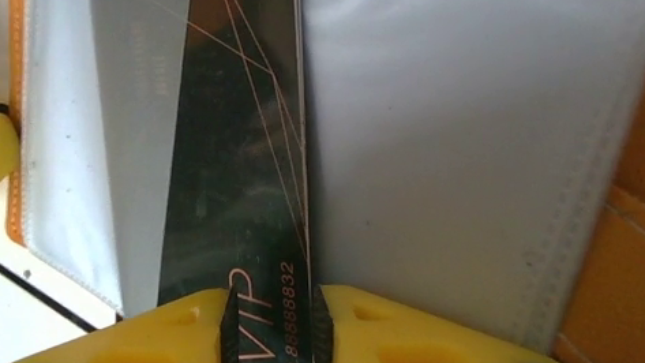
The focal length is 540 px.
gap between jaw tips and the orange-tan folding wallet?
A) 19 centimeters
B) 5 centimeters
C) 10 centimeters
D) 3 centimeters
B
